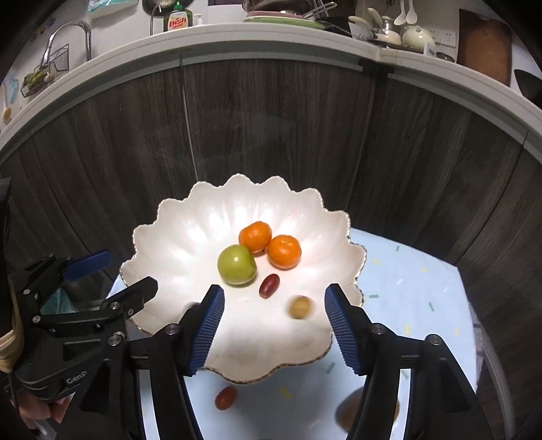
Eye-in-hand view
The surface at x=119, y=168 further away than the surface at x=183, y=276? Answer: yep
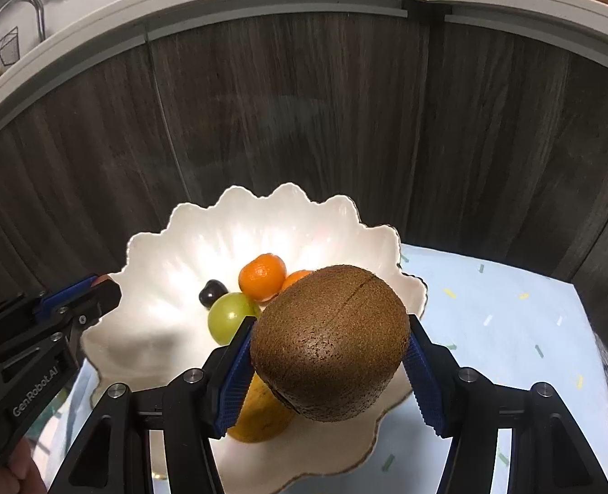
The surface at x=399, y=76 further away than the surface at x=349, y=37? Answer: yep
